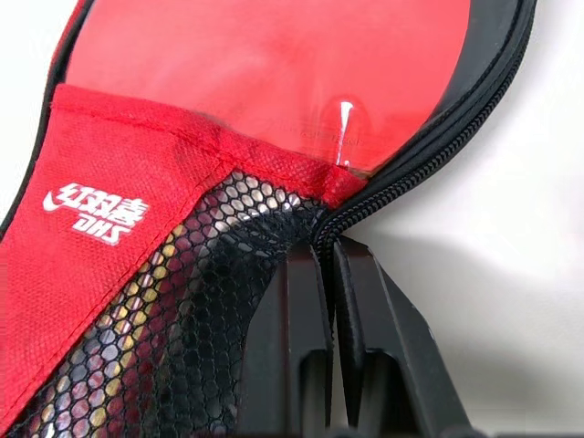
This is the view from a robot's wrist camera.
**From the camera, how far is the spot at pixel 35,275? Report lengths in centimeters.**
10.7 centimetres

**For this image, determine the depth of the table tennis paddle at pixel 273,64. Report lengths in centimeters.**
11.4 centimetres

**How far from the camera would you say the spot at pixel 273,135 is? Report lengths in centimeters.**
10.6 centimetres

**distance camera the spot at pixel 95,253
Report lengths in centimeters.**
10.4 centimetres

**I want to know how far the spot at pixel 508,305 is from the camera. Report lengths in centimeters.**
9.5 centimetres

**Camera distance of the spot at pixel 73,211? Report lengths in centimeters.**
11.2 centimetres

**I want to know how far the spot at pixel 269,223 is from the camera. Report lengths in centimeters.**
10.0 centimetres

**Quick one: depth of the spot at pixel 117,274? Report lengths in centimeters.**
9.9 centimetres

